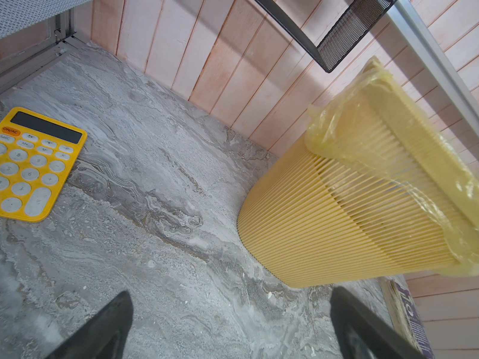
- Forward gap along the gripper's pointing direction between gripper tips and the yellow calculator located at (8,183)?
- 15.0 cm
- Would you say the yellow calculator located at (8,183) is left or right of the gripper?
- left
